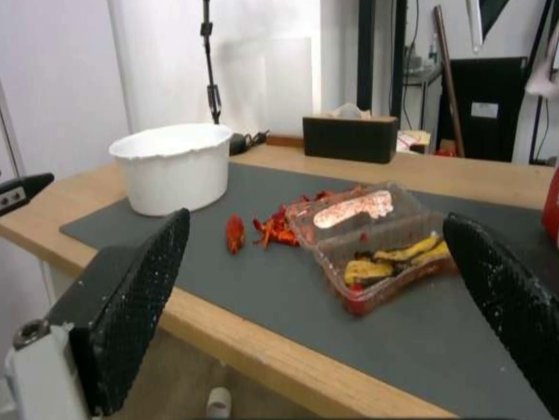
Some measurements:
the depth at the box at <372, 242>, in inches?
16.3 in
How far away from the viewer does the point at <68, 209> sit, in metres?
0.628 m
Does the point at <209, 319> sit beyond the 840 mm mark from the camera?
no
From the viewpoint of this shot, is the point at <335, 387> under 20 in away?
yes
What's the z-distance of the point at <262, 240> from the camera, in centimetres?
48.2 cm
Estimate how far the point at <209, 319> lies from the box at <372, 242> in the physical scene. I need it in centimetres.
22.1 cm
